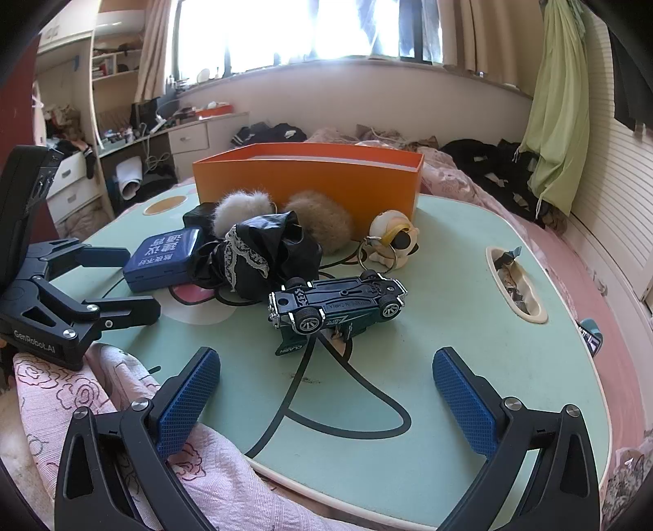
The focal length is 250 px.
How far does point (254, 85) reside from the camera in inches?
47.33

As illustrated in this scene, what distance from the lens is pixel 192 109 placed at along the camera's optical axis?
4.404 feet

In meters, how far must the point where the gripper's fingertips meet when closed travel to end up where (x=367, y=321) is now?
0.028

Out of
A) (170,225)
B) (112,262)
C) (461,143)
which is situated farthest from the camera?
(461,143)

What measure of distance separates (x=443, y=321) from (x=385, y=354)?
2.01 inches

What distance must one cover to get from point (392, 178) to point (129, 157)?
204.0cm

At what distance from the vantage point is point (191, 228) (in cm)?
20.2

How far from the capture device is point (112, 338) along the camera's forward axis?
0.132m

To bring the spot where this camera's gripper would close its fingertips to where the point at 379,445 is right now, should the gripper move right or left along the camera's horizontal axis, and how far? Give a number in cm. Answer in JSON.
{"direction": "right", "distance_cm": 2.4}

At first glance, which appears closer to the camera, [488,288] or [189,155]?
[488,288]

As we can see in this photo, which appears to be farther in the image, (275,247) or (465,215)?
(465,215)

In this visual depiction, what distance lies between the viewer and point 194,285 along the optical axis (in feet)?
0.592

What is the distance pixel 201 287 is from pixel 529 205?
1.148m

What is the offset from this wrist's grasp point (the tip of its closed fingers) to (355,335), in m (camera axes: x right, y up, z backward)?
(0.018, 0.002, -0.016)

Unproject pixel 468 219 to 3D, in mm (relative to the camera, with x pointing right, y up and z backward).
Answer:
(192, 76, -288)

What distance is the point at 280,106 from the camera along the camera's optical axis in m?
1.248

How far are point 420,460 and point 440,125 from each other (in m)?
1.399

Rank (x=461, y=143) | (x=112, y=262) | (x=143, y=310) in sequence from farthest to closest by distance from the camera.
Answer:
(x=461, y=143), (x=112, y=262), (x=143, y=310)

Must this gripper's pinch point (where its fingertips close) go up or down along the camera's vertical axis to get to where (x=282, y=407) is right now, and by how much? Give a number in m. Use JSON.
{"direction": "down", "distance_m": 0.026}

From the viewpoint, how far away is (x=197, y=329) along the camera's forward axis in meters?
0.146

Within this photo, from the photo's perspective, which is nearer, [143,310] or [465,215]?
[143,310]

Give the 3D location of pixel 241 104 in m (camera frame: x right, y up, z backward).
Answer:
(-0.535, 1.124, -1.295)

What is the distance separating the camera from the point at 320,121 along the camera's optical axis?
4.064 ft

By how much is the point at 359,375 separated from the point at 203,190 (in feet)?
0.835

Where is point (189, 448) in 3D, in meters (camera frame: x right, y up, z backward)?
(-0.053, -0.067, -0.071)

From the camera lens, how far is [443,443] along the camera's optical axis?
90 mm

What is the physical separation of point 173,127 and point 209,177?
1.696m
